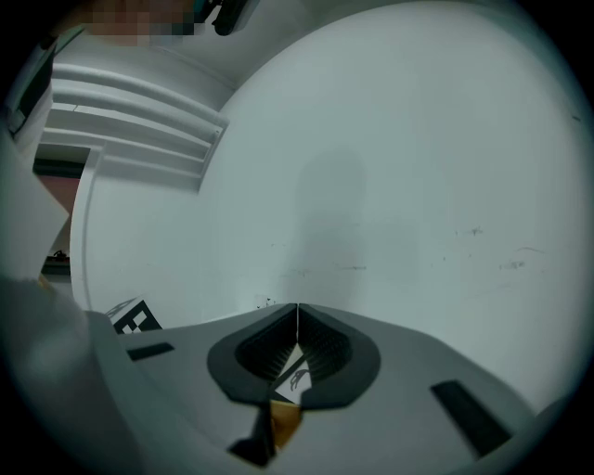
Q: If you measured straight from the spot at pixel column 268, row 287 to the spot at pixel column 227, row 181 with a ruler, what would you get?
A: Approximately 56 centimetres
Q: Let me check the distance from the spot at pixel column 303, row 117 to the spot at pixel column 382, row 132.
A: Approximately 27 centimetres
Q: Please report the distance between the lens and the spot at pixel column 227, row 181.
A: Approximately 66 centimetres
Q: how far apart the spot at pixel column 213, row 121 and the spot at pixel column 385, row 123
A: Approximately 108 centimetres
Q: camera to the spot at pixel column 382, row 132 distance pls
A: Approximately 26 centimetres
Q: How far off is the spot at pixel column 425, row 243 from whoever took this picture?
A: Approximately 21 centimetres
